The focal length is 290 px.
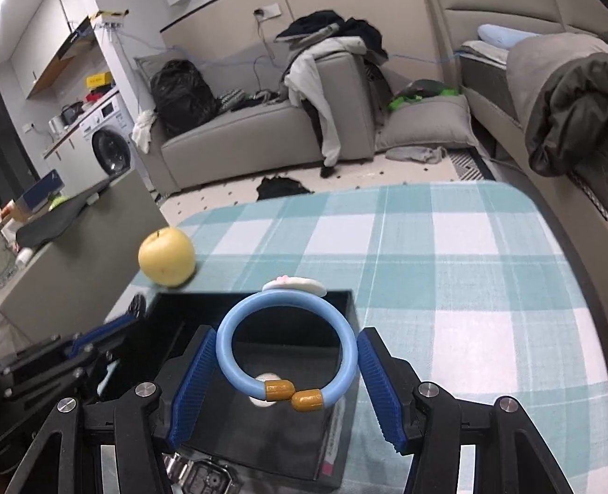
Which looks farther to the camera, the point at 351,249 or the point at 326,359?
the point at 351,249

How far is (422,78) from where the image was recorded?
1444 mm

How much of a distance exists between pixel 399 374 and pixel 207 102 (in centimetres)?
168.7

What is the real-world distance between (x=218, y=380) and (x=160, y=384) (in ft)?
0.569

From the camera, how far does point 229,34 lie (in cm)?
151.5

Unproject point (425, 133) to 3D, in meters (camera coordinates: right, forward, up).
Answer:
(0.543, 1.131, 0.505)

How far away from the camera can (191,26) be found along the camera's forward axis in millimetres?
1500

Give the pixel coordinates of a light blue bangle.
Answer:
(229, 328)

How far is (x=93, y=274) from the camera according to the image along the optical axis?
0.377m

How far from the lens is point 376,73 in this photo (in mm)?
1489

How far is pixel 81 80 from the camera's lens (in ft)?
6.216

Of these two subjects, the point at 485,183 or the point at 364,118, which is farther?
the point at 364,118

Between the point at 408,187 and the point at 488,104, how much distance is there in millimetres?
986

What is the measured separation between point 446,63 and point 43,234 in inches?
73.78

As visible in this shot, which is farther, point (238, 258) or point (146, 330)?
point (238, 258)

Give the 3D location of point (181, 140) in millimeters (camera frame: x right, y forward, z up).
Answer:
(-665, 1406, 593)

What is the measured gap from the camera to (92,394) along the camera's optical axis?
0.099 m

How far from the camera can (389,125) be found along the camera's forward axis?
4.175ft
